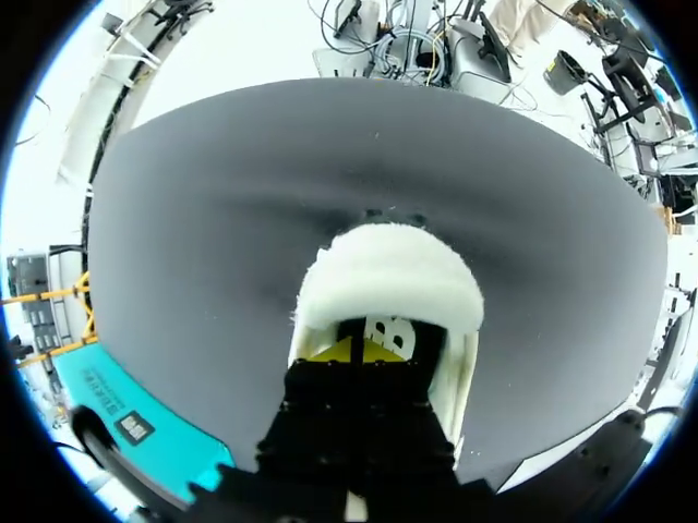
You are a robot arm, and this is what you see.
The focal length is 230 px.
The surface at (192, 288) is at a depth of 17.6 centimetres.
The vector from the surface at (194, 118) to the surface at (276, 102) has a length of 10.7 centimetres.
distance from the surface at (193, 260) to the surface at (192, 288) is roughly 2.6 centimetres
